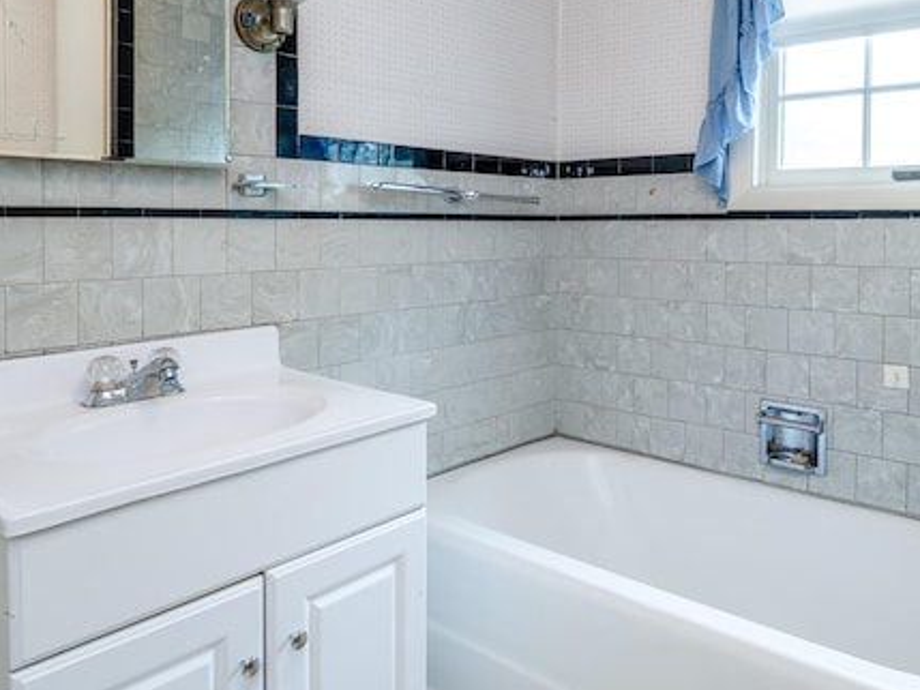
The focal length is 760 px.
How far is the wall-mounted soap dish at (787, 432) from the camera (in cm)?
227.0
